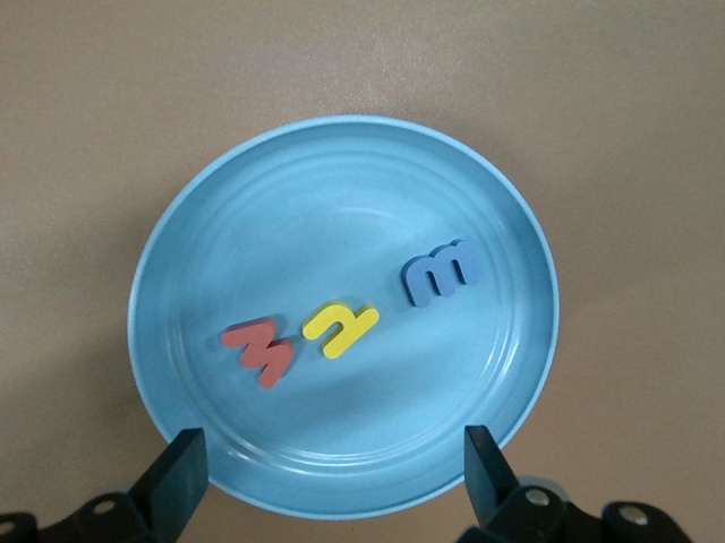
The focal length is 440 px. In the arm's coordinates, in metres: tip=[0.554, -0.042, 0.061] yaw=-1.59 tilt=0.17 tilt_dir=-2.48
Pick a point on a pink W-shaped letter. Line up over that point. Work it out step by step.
Pink W-shaped letter: at (265, 353)
Where the gripper would land: (329, 361)
Gap right in the image ≈ -0.031 m
Gap up in the image ≈ 0.009 m
Image right, in the arm's axes = (cos(yaw), sin(yaw)) = (cos(-1.59), sin(-1.59)) = (-0.019, -1.000)
Image up, in the arm's axes = (-sin(yaw), cos(yaw)) = (1.000, -0.019)
Move = gap right × image right + gap up × image up = -0.031 × (-0.019, -1.000) + 0.009 × (1.000, -0.019) = (0.010, 0.031) m
Goal = tip + move = (0.554, -0.042) + (0.010, 0.031) = (0.564, -0.011) m
Length of the move = √(0.010² + 0.031²) = 0.033 m
Already lined up (within 0.02 m)? 0.033 ≥ 0.02, so no
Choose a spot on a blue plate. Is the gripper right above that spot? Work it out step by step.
Blue plate: at (310, 215)
Where the gripper would land: (329, 361)
Gap right in the image ≈ -0.006 m
Gap up in the image ≈ 0.074 m
Image right, in the arm's axes = (cos(yaw), sin(yaw)) = (cos(-1.59), sin(-1.59)) = (-0.019, -1.000)
Image up, in the arm's axes = (-sin(yaw), cos(yaw)) = (1.000, -0.019)
Move = gap right × image right + gap up × image up = -0.006 × (-0.019, -1.000) + 0.074 × (1.000, -0.019) = (0.074, 0.005) m
Goal = tip + move = (0.554, -0.042) + (0.074, 0.005) = (0.628, -0.037) m
Length of the move = √(0.074² + 0.005²) = 0.074 m
Lined up (within 0.02 m)? 0.074 ≥ 0.02, so no
